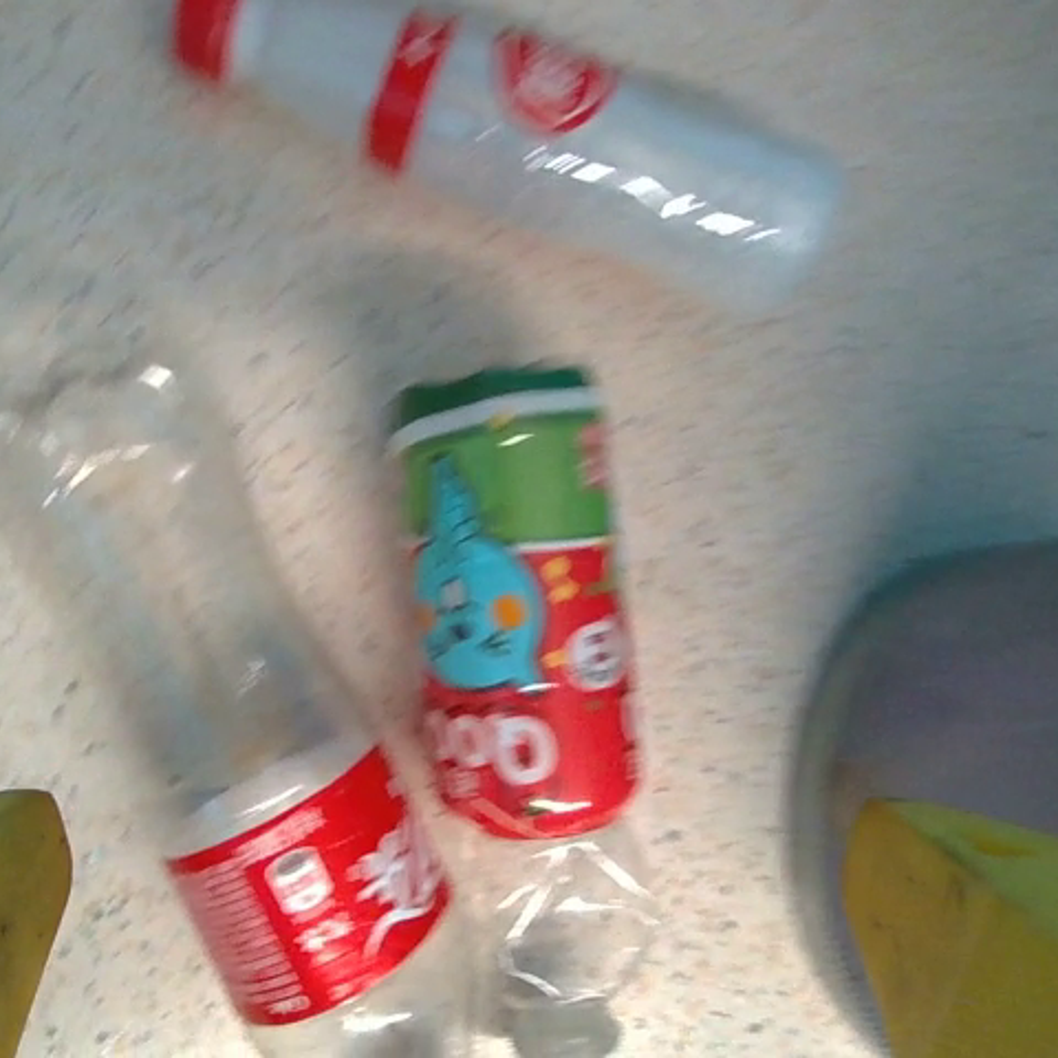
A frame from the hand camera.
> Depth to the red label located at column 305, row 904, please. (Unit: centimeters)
About 19.3 cm.
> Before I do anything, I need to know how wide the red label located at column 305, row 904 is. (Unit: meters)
Roughly 0.056 m.
